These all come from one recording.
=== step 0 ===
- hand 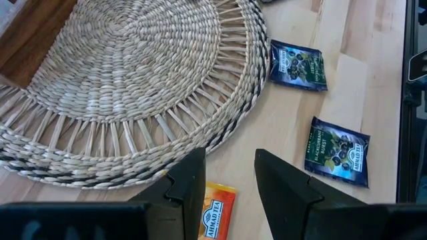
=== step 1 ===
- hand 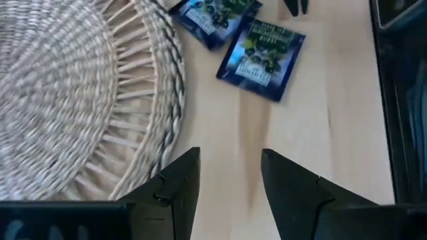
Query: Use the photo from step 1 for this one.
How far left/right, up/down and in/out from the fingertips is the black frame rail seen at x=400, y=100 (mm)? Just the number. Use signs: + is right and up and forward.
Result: (153, 9, 87)
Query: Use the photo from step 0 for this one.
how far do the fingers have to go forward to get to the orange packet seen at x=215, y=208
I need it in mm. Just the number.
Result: 77
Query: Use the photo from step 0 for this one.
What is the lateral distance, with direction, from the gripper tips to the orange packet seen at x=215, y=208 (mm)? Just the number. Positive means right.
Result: -10
